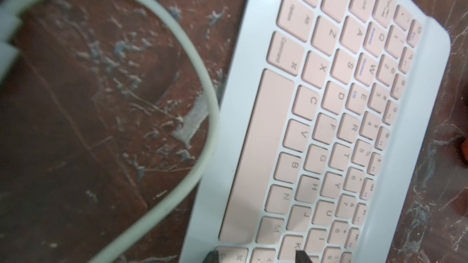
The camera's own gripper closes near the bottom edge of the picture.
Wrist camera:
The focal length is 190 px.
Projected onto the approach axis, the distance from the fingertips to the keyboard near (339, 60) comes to 5.5 cm.
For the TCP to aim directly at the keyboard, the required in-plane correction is 4.7 cm to the right and 8.2 cm up.
